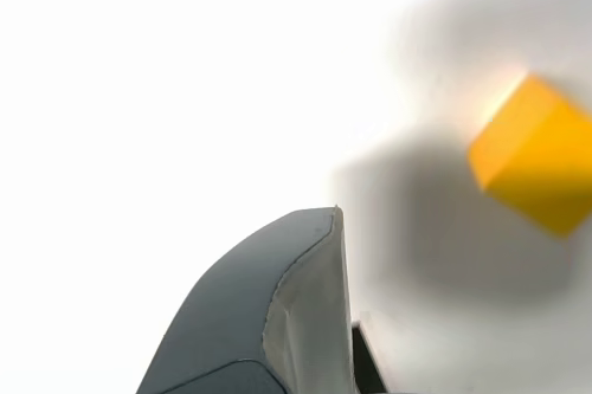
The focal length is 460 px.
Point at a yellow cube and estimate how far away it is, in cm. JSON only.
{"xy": [542, 156], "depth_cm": 15.9}
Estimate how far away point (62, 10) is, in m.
0.18
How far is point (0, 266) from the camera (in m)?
0.25
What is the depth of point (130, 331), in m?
0.27
